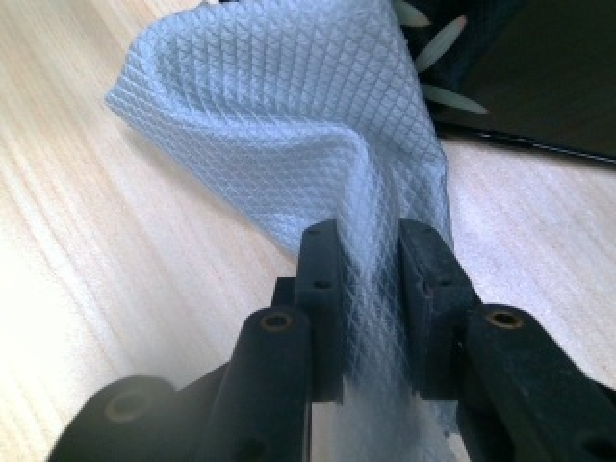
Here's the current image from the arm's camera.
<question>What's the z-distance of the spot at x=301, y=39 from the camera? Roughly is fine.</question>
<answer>It's 0.09 m away.</answer>
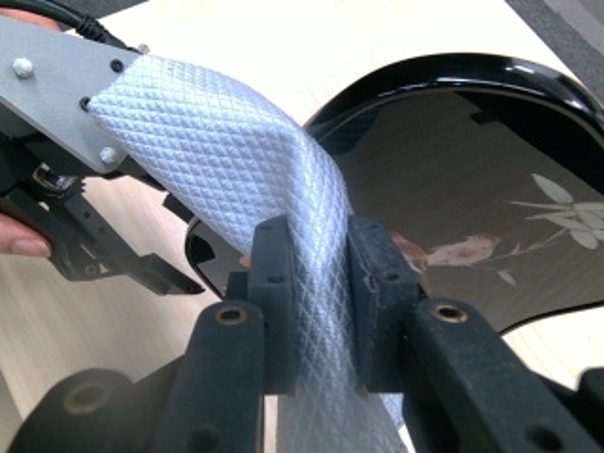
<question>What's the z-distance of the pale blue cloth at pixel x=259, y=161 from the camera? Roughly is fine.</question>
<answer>It's 0.09 m away.</answer>
